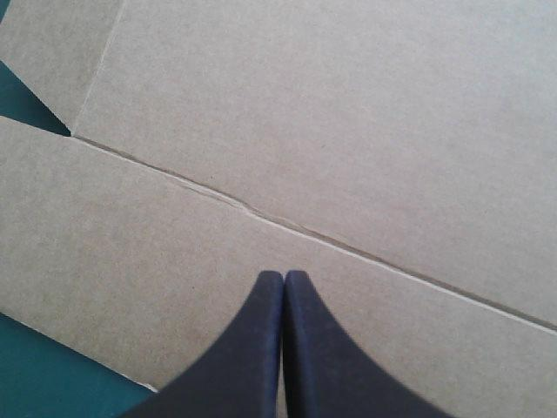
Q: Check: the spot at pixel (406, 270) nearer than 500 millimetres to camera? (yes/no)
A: Yes.
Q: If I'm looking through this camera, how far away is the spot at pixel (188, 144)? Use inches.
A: 9.5 inches.
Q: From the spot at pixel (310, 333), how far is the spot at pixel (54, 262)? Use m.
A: 0.202 metres.
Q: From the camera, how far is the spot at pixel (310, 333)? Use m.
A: 0.086 metres.
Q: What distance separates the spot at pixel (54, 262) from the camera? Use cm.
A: 24.0 centimetres.
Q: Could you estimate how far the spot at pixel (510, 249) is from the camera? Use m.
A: 0.195 metres.
